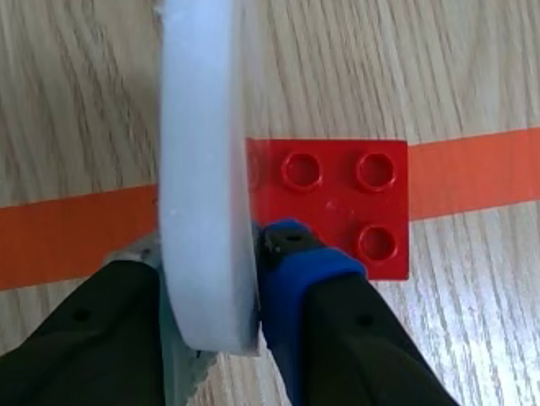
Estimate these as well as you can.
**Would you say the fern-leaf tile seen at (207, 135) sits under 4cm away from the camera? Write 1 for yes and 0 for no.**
0

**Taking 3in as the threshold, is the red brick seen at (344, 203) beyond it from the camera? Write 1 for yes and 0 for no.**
1

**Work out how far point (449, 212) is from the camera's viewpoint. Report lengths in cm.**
17.1cm

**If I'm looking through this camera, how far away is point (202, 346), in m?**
0.099m

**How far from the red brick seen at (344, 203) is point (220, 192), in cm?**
8.0cm

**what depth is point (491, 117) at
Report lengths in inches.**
6.9in

